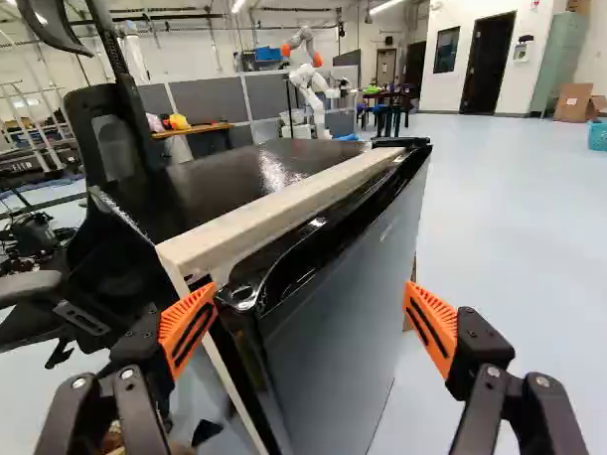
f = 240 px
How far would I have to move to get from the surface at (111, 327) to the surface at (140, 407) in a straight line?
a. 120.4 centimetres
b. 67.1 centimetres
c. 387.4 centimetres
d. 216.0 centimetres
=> b.
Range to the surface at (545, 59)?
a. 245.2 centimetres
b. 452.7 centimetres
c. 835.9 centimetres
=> b.
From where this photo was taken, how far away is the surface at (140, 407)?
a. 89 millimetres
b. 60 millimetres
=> a.
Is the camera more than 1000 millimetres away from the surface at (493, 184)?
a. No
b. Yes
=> b.
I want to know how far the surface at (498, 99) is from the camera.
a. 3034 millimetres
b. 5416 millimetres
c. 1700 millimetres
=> b.
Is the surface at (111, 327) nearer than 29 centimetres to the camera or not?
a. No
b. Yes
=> a.
